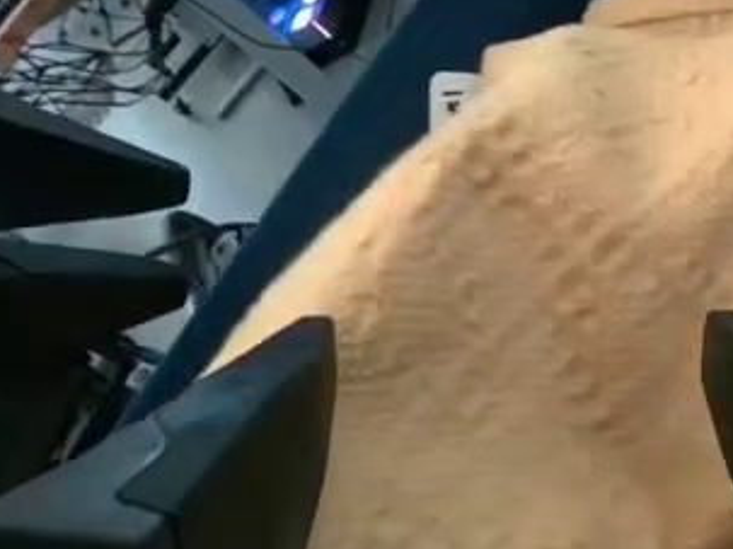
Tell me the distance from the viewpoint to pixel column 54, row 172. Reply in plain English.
About 9.1 inches.
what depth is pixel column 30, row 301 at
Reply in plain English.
Estimated at 7.2 inches.
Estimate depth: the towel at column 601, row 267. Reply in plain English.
About 6.3 inches from the camera.
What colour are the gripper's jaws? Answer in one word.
Black
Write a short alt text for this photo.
Dark gripper jaws over a wrinkled piece of material, with a cluttered room behind.
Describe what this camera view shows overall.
A tan, bumpy, fabric-like surface fills much of the view, with dark gripper jaws reaching in from the edges. Beyond it is a dark blue strip, and past that a pale floor with tangled cables and some equipment.
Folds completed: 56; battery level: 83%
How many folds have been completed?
56 folds have been completed.
